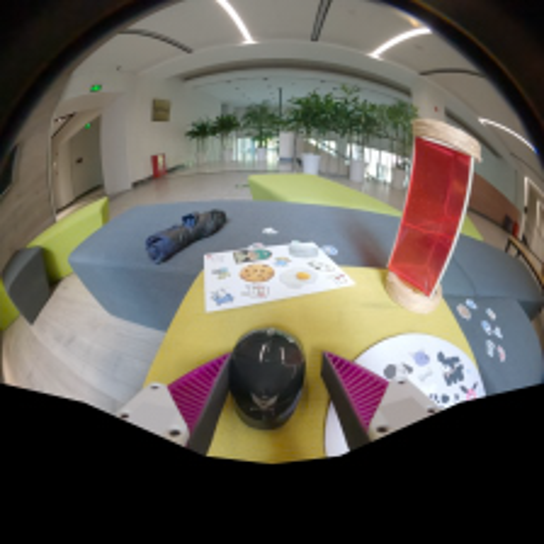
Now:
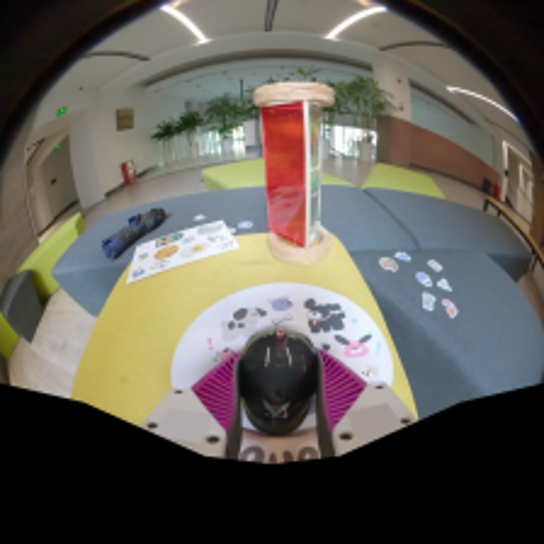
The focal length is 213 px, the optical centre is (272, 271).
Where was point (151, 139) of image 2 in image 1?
[185, 136]
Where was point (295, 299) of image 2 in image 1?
[430, 353]
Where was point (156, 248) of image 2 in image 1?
[239, 265]
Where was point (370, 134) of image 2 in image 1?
[404, 161]
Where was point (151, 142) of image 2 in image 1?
[185, 138]
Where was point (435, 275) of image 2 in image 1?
[492, 324]
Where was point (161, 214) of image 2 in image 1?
[222, 218]
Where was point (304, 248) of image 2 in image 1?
[428, 298]
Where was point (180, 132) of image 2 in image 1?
[215, 133]
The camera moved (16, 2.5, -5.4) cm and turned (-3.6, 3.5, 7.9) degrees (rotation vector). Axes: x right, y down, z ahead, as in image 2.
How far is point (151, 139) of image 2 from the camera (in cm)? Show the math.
Match in image 1: (185, 136)
Lens distortion: too large to triangulate
Depth by eye ≈ 431.1 cm
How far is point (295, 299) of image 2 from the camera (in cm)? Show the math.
Match in image 1: (430, 353)
Lens distortion: too large to triangulate
Depth by eye ≈ 25.7 cm
